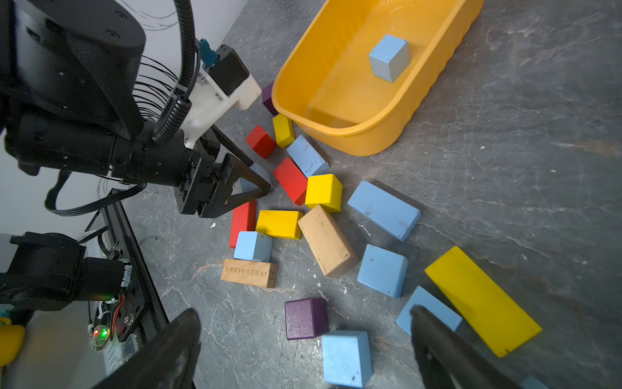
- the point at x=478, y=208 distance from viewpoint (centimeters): 17.8
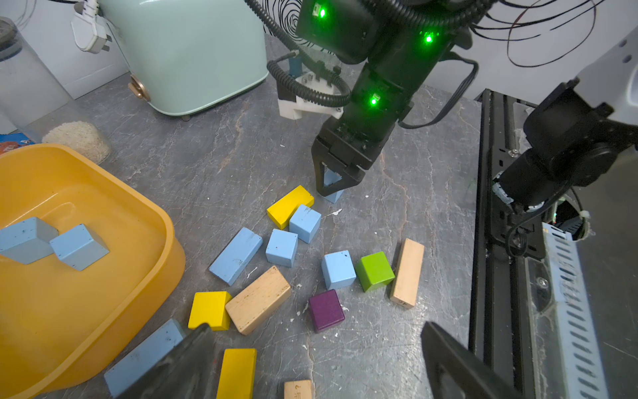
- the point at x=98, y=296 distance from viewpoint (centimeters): 23.5
